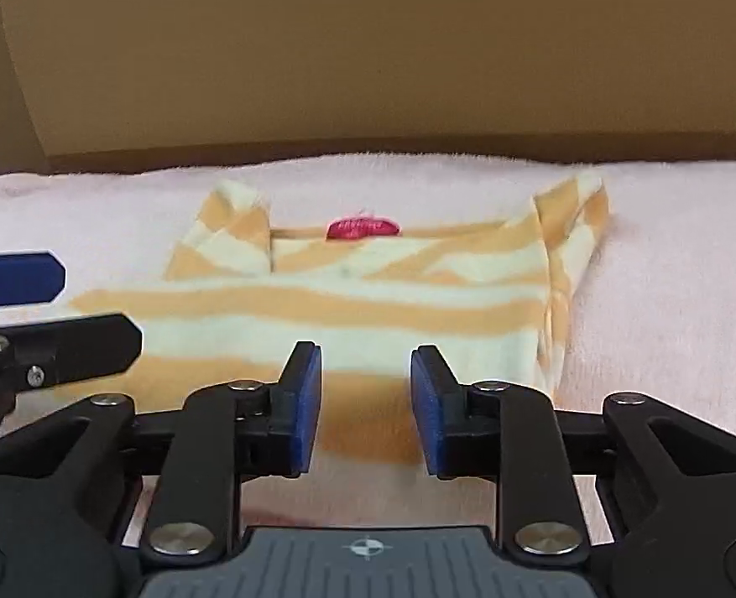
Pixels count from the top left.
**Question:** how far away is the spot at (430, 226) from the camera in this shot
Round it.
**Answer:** 37 centimeters

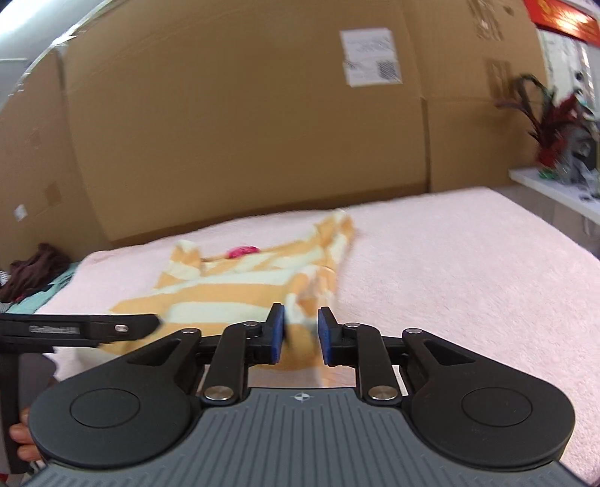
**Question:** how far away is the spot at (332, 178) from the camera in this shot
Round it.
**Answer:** 45 centimeters

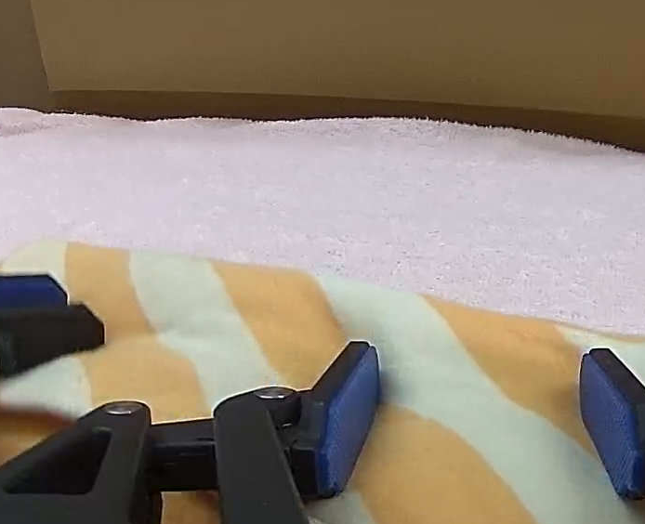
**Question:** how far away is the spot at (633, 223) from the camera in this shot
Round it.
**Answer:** 31 centimeters

